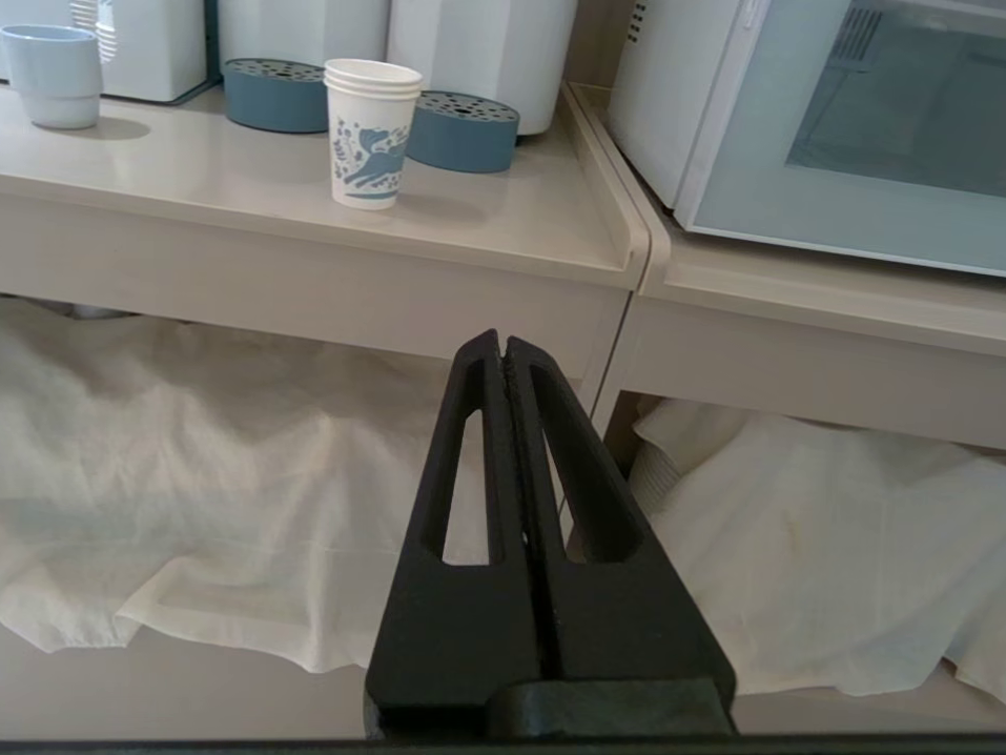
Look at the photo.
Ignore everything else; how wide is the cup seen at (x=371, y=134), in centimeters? 5.9 cm
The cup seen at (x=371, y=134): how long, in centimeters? 11.4 cm
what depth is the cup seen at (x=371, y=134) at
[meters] 0.509 m
